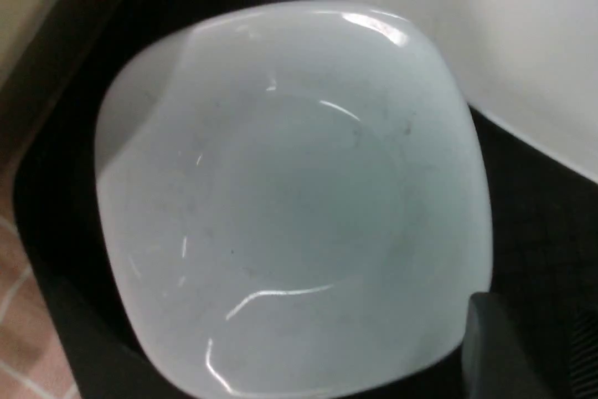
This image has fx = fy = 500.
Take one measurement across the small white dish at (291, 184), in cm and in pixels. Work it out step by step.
Real size ≈ 12.6 cm
Edge pixels: (104, 239), (483, 166)
Apparent size = √((483 − 104)² + (239 − 166)²) = 386 px
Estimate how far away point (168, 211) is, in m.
0.174
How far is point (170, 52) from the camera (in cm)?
15.4
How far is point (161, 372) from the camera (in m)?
0.166
